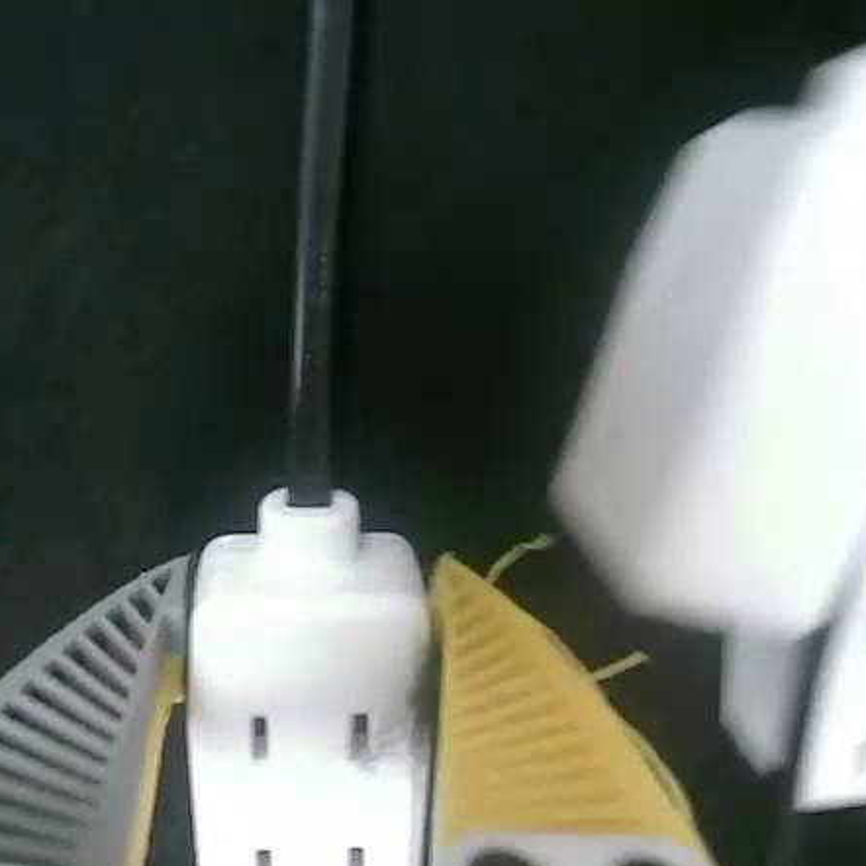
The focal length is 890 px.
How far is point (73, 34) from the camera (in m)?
0.094
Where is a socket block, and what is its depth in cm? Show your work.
Pixel: (306, 723)
Endpoints: (189, 699), (418, 699)
Size in pixels = 418 - 189 = 229 px
Physical size: about 2.8 cm
Depth = focal length * physical size / size in pixels = 890 * 2.8 / 229 = 10.9 cm
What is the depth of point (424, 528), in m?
0.122
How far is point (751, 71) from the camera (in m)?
0.097
